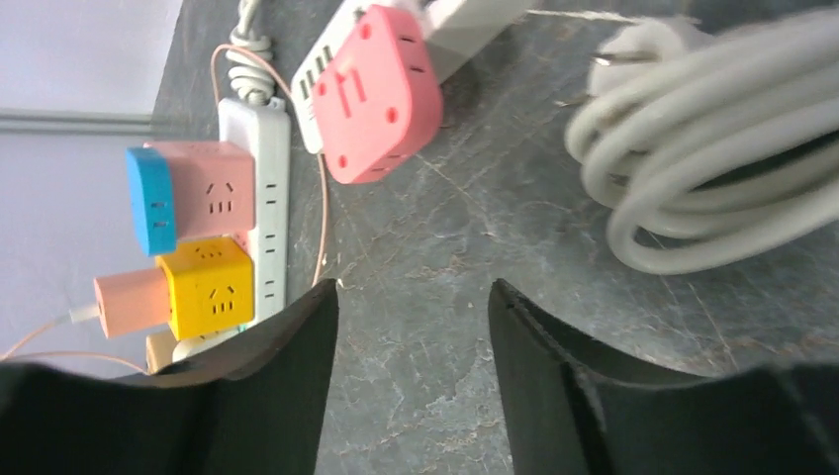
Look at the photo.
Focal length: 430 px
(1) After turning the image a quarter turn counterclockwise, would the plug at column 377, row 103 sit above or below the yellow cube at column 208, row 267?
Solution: Above
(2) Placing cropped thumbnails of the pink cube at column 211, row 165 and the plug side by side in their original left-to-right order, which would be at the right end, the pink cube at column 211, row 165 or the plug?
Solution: The plug
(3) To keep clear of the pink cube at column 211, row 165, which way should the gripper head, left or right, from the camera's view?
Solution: Right
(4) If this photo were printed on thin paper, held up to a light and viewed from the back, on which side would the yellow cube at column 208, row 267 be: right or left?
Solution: Right
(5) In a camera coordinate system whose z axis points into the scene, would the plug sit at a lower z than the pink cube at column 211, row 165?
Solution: Yes
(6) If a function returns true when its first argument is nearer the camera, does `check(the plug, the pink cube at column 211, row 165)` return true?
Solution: Yes
